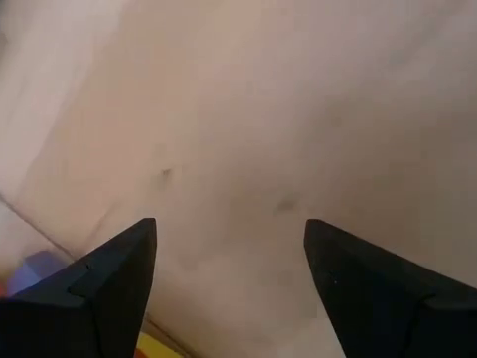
How far off is the blue block from the fingertips in each gripper direction?

left 8.6 cm; down 3.4 cm; forward 3.4 cm

